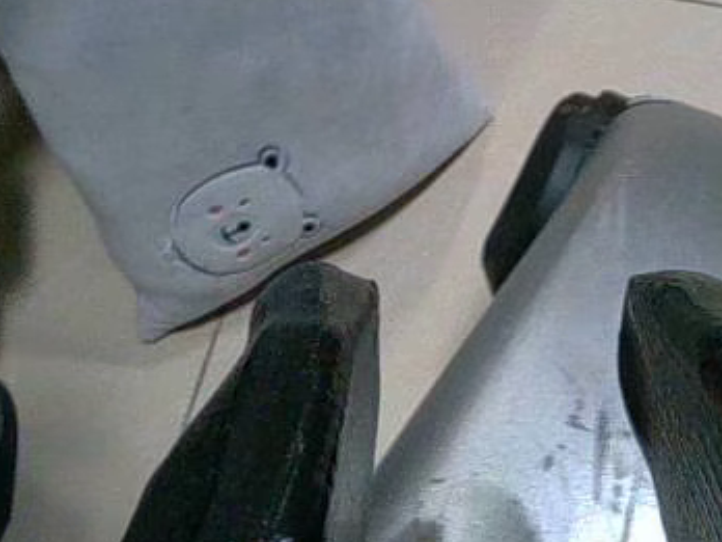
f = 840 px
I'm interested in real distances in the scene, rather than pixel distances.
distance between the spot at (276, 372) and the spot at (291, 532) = 0.016 m.
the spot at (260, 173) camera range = 0.472 m.
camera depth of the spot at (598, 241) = 0.172 m.
